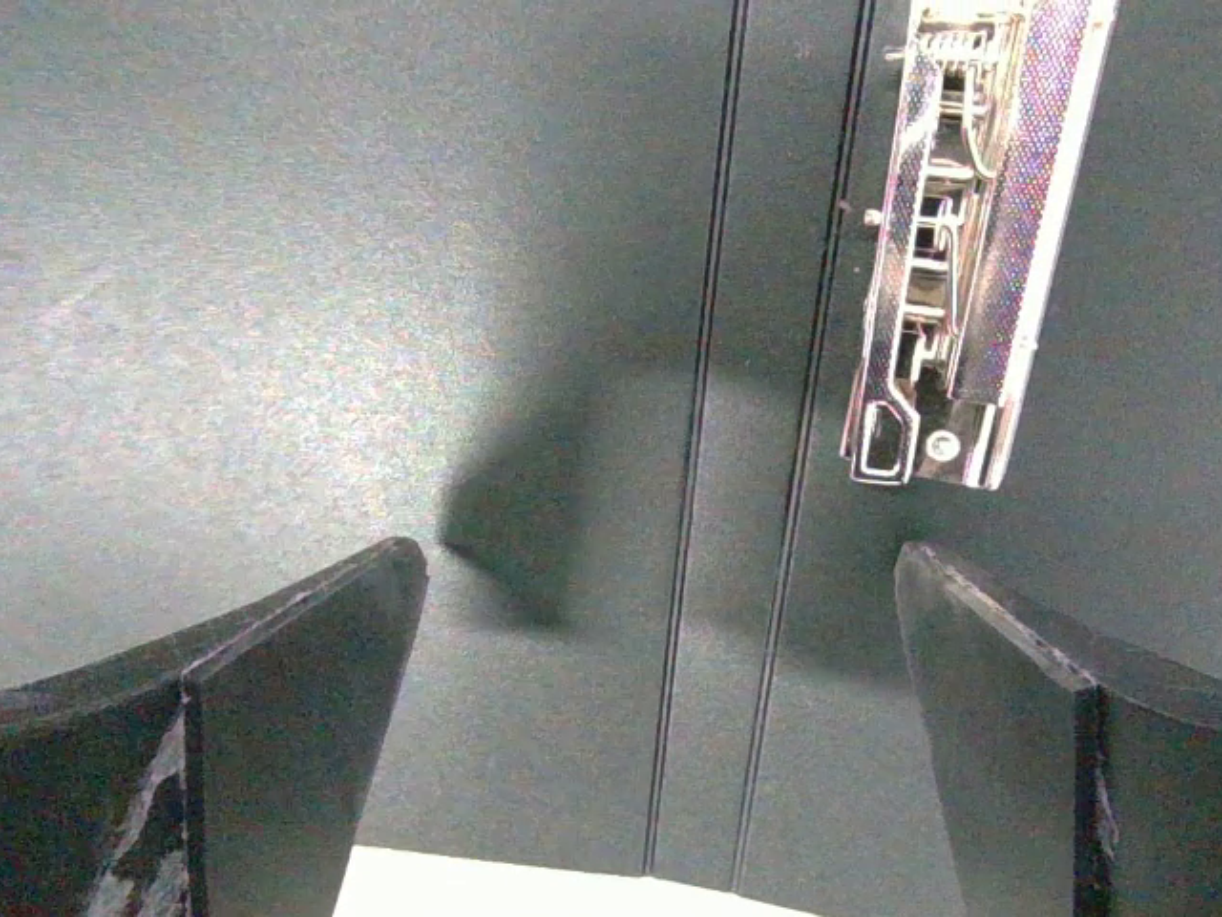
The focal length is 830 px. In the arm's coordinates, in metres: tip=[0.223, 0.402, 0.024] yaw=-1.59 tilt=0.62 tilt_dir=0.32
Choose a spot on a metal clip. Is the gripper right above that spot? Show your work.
Metal clip: at (999, 58)
Going straight down, the gripper lands at: (676, 533)
Offset right in the picture: about 0.050 m
Offset up in the picture: about 0.081 m
Picture right, in the arm's axes = (cos(yaw), sin(yaw)) = (cos(-1.59), sin(-1.59)) = (-0.019, -1.000)
Picture up, in the arm's axes = (-sin(yaw), cos(yaw)) = (1.000, -0.019)
Move = offset right * picture right + offset up * picture up = 0.050 * (-0.019, -1.000) + 0.081 * (1.000, -0.019) = (0.080, -0.052) m
Target = tip + move = (0.223, 0.402) + (0.080, -0.052) = (0.303, 0.350) m
Distance to move = sqrt(0.080^2 + (-0.052)^2) = 0.095 m
Lined up (within 0.02 m)? 0.095 >= 0.02, so no
